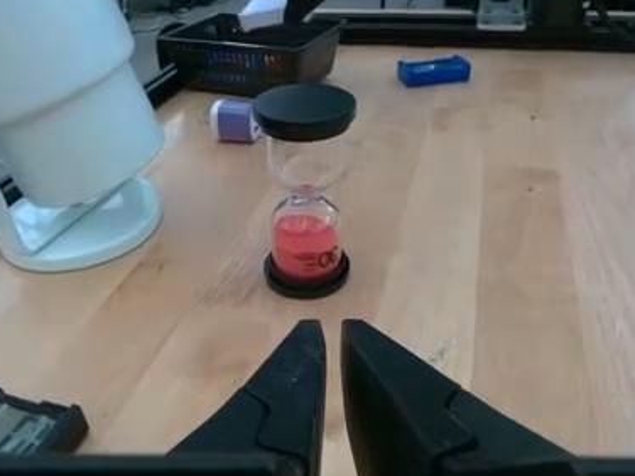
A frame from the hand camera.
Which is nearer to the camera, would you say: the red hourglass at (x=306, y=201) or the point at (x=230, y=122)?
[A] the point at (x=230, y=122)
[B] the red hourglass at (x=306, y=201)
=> [B] the red hourglass at (x=306, y=201)
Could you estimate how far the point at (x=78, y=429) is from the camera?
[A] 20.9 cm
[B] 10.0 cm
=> [A] 20.9 cm
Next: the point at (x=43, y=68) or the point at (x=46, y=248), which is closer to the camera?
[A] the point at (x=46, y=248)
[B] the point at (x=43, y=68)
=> [B] the point at (x=43, y=68)
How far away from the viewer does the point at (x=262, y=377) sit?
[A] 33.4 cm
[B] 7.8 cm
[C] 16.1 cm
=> [B] 7.8 cm
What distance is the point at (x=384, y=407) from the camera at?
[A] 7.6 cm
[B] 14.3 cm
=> [A] 7.6 cm
